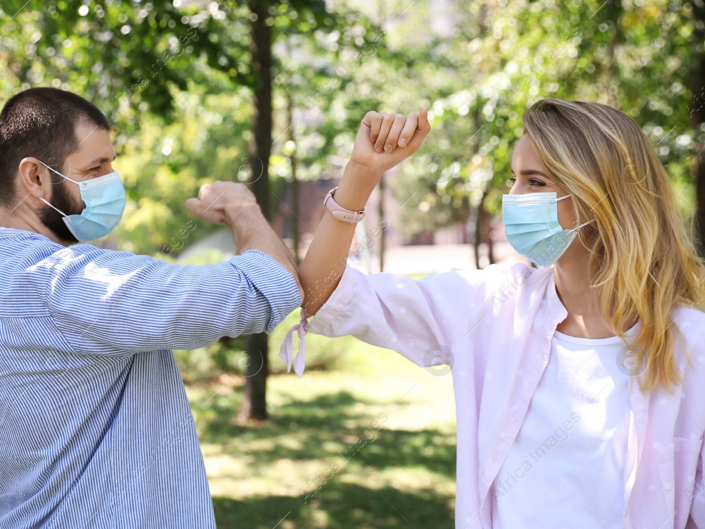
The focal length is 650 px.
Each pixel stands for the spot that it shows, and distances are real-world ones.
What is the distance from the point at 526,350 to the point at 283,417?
20.5 ft

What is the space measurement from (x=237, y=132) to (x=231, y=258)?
10.6 meters

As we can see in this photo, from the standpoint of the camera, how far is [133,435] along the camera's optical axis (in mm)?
1687

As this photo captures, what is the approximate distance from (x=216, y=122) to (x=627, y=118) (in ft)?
33.0

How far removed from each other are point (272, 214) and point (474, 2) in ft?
17.9

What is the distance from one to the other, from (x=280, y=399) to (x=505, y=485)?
7.25m

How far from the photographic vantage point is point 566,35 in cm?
643

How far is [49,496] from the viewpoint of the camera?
164 centimetres

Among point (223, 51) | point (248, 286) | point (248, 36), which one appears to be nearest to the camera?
point (248, 286)

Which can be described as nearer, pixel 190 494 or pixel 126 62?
pixel 190 494

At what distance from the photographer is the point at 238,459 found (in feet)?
20.9

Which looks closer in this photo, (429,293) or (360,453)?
(429,293)

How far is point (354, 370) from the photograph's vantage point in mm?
10595

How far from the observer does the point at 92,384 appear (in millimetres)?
1634

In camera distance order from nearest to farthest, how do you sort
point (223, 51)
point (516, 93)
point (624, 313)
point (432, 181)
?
1. point (624, 313)
2. point (223, 51)
3. point (516, 93)
4. point (432, 181)

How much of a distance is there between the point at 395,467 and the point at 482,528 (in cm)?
428

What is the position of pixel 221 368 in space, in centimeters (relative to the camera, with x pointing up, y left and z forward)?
(-154, 194, 961)

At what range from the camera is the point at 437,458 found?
630 centimetres

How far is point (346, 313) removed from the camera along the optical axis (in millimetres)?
2018

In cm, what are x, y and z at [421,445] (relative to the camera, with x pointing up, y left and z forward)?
(-187, -71, 675)

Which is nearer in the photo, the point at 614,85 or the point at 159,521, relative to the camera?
the point at 159,521

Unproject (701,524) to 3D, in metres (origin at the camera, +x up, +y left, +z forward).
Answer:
(-0.75, -1.00, 1.88)

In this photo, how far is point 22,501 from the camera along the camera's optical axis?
5.53ft
